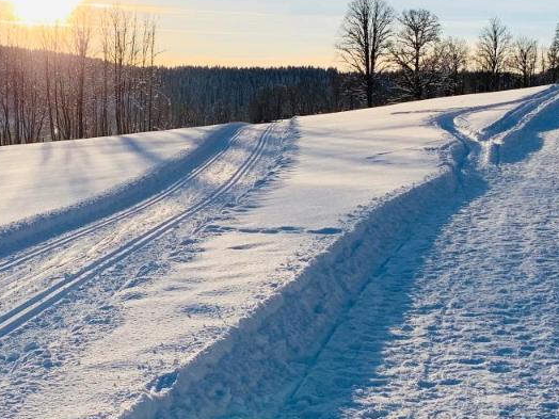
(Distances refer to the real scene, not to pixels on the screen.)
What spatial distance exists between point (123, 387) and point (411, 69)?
2583 inches

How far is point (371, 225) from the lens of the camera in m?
11.2

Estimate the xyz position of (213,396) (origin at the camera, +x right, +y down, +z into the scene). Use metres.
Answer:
(-0.51, 1.43, 5.50)

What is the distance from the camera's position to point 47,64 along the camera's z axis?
194 ft

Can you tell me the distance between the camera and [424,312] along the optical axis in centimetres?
766

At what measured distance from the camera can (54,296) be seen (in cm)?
762

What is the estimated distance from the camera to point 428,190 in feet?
47.7

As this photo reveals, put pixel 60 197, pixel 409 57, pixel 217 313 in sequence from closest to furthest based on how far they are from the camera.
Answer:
pixel 217 313 → pixel 60 197 → pixel 409 57

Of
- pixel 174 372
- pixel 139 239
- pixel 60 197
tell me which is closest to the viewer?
pixel 174 372

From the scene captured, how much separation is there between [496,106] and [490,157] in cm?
1555

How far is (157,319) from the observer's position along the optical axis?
6884mm

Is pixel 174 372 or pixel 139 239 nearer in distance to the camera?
pixel 174 372

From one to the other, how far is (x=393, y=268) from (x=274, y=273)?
185 centimetres

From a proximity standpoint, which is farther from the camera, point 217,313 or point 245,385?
point 217,313

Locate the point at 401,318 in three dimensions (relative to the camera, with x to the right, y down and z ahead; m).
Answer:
(1.17, 1.09, 7.51)

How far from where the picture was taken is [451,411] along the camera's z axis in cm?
543

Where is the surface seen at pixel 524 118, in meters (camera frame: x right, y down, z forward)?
(9.01, -3.41, 29.77)

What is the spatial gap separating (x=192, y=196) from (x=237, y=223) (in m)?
2.92

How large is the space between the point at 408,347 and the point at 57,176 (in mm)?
12256

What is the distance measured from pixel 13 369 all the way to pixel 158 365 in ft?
3.98

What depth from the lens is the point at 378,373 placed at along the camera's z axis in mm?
6106

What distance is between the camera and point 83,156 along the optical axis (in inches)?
856

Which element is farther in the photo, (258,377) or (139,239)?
(139,239)
